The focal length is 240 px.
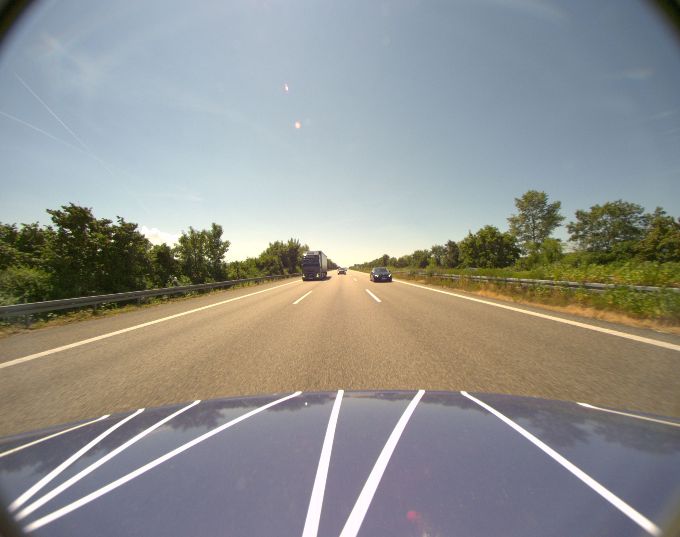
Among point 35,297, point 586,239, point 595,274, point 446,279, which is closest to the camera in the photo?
point 595,274

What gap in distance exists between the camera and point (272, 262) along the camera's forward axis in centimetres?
4297

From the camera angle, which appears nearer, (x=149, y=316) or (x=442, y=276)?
(x=149, y=316)

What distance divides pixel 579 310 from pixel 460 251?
66.3 meters

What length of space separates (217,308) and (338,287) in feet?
35.0

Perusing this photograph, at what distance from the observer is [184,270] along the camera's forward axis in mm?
19776

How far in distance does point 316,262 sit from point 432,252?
178 ft

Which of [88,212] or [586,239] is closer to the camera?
[88,212]

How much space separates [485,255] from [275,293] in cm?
5099

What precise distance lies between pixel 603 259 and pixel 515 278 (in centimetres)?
2734

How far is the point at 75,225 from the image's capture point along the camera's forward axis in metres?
11.5

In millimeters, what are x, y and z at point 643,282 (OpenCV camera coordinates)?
(8072, 305, 6385)

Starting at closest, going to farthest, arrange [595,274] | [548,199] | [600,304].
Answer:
1. [600,304]
2. [595,274]
3. [548,199]

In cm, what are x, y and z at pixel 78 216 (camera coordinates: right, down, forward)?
(-1303, -269, 1186)

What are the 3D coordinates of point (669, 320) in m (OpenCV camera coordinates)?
(7.12, 1.07, 5.17)

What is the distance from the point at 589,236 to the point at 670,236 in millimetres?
8688

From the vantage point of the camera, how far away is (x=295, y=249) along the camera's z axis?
59572 millimetres

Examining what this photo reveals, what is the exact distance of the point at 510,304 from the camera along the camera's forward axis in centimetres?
948

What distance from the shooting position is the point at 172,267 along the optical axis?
17.9 metres

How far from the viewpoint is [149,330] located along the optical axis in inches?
279

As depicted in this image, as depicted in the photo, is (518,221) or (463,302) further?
(518,221)

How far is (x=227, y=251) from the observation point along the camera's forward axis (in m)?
25.2

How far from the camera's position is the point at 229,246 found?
25.9 meters
